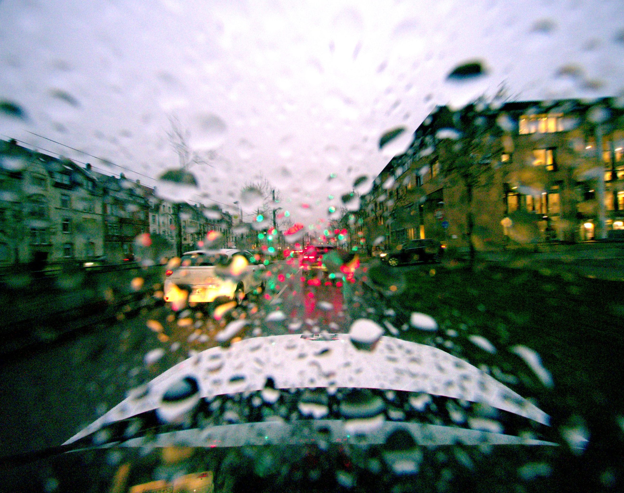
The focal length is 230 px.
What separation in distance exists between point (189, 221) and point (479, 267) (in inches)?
2865

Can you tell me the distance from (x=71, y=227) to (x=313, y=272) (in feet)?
148

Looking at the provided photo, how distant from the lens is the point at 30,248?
30025mm

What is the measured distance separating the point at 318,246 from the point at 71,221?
149 feet

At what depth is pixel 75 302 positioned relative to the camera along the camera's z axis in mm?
4775

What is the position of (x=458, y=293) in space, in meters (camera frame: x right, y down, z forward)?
(3.59, 1.22, 5.90)

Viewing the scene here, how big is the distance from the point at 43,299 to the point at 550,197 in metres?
50.1

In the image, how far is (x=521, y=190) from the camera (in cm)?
2620

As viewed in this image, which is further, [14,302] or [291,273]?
[291,273]

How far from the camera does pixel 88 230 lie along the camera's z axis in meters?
38.1

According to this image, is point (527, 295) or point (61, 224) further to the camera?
point (61, 224)

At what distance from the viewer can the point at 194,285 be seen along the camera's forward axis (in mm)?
4924

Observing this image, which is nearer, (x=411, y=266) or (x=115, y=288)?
(x=115, y=288)

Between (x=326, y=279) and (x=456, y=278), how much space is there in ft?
15.4

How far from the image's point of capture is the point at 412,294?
619 centimetres

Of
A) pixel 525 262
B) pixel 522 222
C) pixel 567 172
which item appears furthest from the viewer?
pixel 522 222

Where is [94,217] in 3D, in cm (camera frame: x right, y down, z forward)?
(-3715, -462, 3911)

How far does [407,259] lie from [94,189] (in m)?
50.5

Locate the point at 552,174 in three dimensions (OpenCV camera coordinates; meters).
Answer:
(22.84, -6.72, 22.57)

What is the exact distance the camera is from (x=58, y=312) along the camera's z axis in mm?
4472

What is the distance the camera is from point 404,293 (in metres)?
6.35

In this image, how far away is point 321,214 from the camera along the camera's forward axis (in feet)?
32.2

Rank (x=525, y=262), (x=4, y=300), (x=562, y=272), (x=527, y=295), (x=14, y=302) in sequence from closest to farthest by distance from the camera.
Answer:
1. (x=4, y=300)
2. (x=14, y=302)
3. (x=527, y=295)
4. (x=562, y=272)
5. (x=525, y=262)
